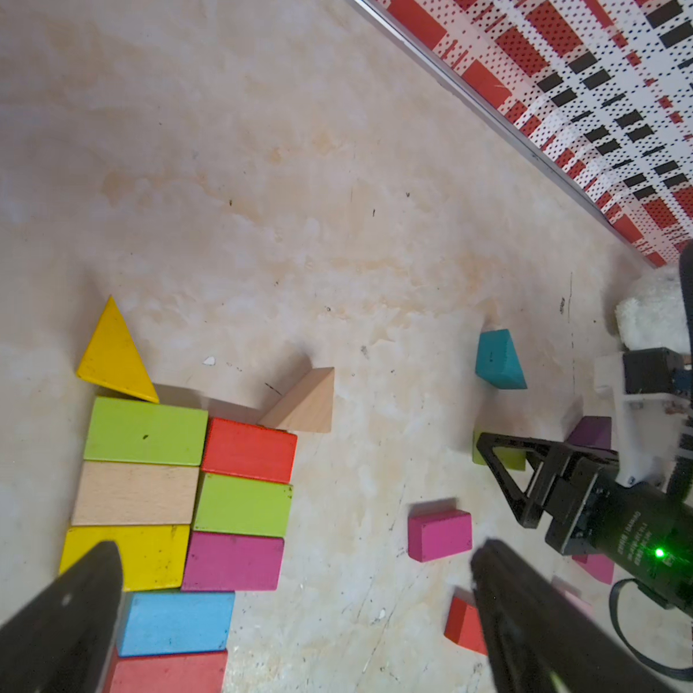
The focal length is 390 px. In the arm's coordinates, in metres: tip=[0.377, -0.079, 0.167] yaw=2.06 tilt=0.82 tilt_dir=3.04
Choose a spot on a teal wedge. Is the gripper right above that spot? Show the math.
Teal wedge: at (497, 360)
Where the gripper would land: (166, 483)
Error right in the picture ≈ 0.291 m
Error up in the picture ≈ 0.082 m
Picture right, in the arm's axes = (cos(yaw), sin(yaw)) = (cos(2.06), sin(2.06)) = (-0.470, 0.883)
Picture up, in the arm's axes = (-sin(yaw), cos(yaw)) = (-0.883, -0.470)
Move = error right × picture right + error up × picture up = 0.291 × (-0.470, 0.883) + 0.082 × (-0.883, -0.470) = (-0.209, 0.218) m
Target = tip + move = (0.377, -0.079) + (-0.209, 0.218) = (0.168, 0.139) m
Distance to move = √((-0.209)² + 0.218²) = 0.302 m
Lined up (within 0.02 m)? 0.302 ≥ 0.02, so no
